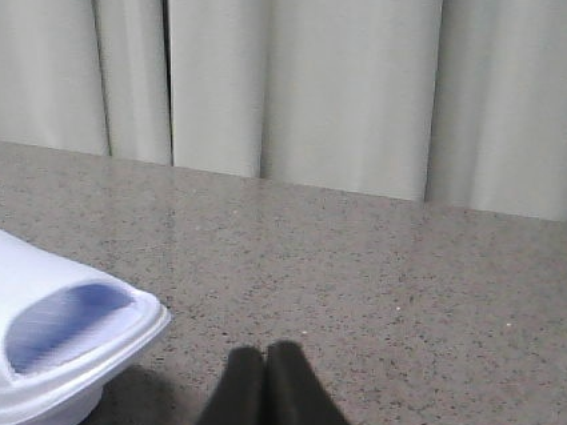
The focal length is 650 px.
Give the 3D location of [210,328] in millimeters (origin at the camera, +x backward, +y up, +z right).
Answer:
(-425, -76, -48)

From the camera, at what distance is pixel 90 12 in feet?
2.198

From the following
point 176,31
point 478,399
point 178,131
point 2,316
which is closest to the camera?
point 2,316

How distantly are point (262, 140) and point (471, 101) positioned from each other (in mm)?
209

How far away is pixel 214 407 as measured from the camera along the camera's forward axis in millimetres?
90

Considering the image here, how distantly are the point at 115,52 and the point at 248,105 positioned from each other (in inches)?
6.06

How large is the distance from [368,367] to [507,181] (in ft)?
0.974

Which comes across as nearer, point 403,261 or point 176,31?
point 403,261

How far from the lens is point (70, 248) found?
0.514 meters

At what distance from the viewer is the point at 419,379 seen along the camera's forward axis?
390mm

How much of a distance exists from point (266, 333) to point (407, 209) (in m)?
0.251

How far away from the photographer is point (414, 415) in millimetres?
362

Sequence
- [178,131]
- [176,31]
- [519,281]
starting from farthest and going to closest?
[178,131]
[176,31]
[519,281]

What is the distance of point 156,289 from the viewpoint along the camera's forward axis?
0.466m

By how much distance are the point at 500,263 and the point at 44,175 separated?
0.438 metres

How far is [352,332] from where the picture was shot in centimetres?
43.2

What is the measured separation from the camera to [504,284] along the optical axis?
502mm

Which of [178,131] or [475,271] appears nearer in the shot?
[475,271]

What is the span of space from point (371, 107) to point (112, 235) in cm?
26.6

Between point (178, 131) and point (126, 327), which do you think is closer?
point (126, 327)

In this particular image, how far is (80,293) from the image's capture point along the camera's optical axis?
0.991 ft

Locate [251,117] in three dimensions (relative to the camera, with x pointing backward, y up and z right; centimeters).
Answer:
(-65.8, 9.6, -3.2)

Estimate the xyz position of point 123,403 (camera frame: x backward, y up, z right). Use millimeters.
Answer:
(-355, -104, -87)
